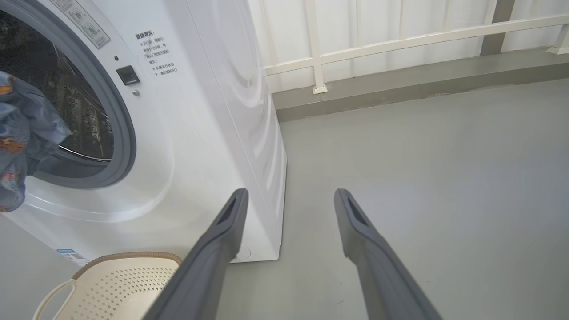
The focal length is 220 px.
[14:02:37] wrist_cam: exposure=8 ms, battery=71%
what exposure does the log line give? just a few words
8 ms
Where along the depth axis is the basket near (120, 285), counting from the camera?
50.7 cm
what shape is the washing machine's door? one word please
round
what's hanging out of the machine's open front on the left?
a bluish-grey patterned cloth
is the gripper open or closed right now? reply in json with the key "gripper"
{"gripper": "open"}
